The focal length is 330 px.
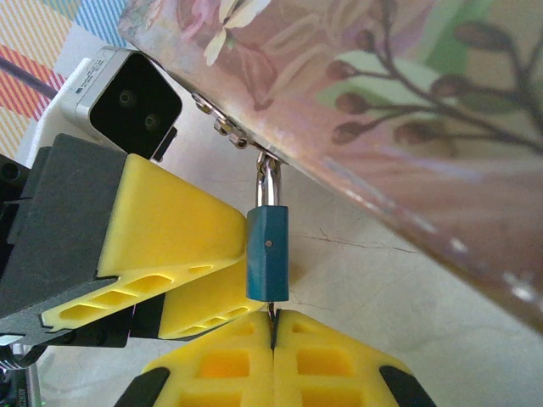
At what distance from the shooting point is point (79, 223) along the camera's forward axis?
87 millimetres

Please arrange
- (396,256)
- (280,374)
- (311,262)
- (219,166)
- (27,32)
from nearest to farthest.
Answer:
(280,374), (396,256), (311,262), (219,166), (27,32)

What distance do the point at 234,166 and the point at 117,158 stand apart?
11.8 cm

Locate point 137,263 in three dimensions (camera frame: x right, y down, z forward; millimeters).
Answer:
(-33, 15, 83)

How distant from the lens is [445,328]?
101 mm

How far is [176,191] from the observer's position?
3.71 inches

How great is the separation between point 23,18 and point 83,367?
0.54m

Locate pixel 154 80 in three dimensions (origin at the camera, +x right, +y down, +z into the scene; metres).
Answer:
(-0.055, -0.061, 0.162)

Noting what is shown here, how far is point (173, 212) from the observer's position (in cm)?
9.2

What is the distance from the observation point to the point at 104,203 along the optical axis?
0.09 m

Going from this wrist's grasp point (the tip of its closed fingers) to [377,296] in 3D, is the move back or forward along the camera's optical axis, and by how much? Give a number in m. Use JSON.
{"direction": "forward", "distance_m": 0.026}

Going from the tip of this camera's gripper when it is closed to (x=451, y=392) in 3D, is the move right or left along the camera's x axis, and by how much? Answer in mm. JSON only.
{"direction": "right", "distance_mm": 51}

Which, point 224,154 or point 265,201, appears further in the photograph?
point 224,154

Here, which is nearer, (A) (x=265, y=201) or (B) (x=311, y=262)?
(A) (x=265, y=201)

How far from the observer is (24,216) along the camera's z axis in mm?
101

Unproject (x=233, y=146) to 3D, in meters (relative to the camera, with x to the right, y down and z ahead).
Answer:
(-0.022, -0.038, 0.217)

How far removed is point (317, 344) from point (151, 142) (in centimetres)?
13.7

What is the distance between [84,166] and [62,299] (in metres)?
0.04

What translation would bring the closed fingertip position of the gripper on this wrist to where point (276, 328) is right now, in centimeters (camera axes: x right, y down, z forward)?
(0.1, -0.6, -1.4)

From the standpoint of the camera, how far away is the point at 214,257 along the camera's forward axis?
0.09 metres

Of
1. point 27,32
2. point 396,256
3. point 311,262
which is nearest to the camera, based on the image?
point 396,256

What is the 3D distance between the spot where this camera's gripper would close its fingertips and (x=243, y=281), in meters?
0.05

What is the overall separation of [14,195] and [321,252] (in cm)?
11.8

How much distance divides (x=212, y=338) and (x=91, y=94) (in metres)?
0.12

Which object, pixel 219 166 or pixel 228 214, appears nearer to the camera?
pixel 228 214

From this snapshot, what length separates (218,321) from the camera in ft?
0.47

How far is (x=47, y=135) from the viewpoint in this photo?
0.15 metres
